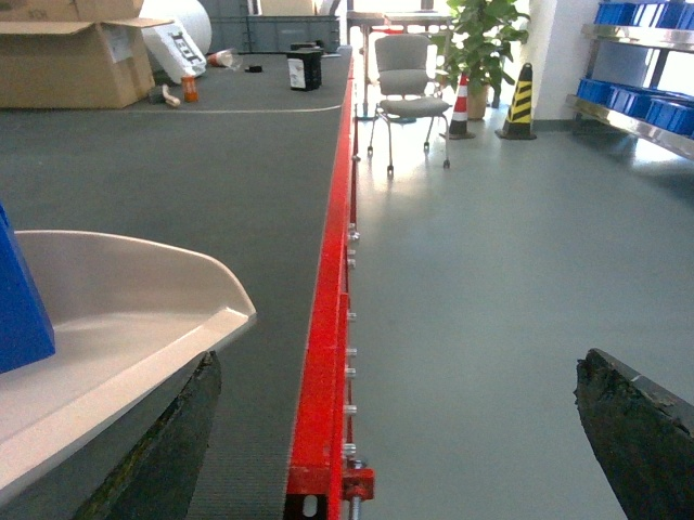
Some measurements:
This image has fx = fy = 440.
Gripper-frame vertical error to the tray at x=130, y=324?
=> In the tool frame, the vertical correction needed to align with the tray at x=130, y=324 is 8.6 centimeters down.
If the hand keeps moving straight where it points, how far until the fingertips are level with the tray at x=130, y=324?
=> Only counting the approach direction, the tray at x=130, y=324 is forward of the fingertip plane by 12.4 centimeters.
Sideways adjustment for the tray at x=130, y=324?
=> I need to move sideways to line up with the tray at x=130, y=324, and the move is 14.3 centimeters left.
